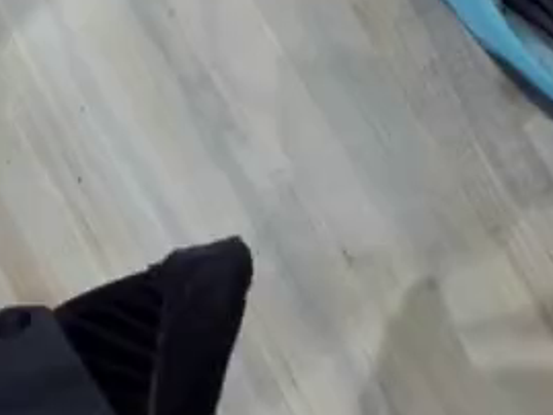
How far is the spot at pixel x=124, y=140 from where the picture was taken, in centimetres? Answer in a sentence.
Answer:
The spot at pixel x=124, y=140 has a depth from the camera of 47.4 cm.
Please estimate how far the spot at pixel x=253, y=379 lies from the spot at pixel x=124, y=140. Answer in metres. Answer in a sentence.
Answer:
In the real scene, the spot at pixel x=253, y=379 and the spot at pixel x=124, y=140 are separated by 0.162 m, point to point.
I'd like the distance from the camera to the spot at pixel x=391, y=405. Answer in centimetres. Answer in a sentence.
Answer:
Along the camera's viewing axis, the spot at pixel x=391, y=405 is 40.9 cm out.
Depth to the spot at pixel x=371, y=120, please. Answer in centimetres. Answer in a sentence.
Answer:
From where the picture was taken, the spot at pixel x=371, y=120 is about 42.1 cm away.
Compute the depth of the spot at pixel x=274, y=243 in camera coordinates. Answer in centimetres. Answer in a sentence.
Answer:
The distance between the lens and the spot at pixel x=274, y=243 is 43.8 cm.
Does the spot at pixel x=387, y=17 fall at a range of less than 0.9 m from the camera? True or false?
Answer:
true
